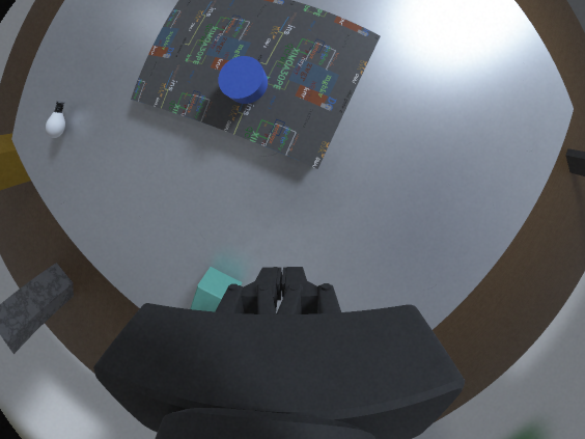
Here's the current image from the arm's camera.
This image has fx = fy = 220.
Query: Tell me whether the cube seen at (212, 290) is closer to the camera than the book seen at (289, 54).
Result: no
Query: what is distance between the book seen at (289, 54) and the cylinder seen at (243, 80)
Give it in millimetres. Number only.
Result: 56
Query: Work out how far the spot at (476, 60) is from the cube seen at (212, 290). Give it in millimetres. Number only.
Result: 425
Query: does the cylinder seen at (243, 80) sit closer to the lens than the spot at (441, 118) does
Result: yes
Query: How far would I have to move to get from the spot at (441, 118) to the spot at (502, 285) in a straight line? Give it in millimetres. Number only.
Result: 2020
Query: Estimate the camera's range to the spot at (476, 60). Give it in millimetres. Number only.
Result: 161
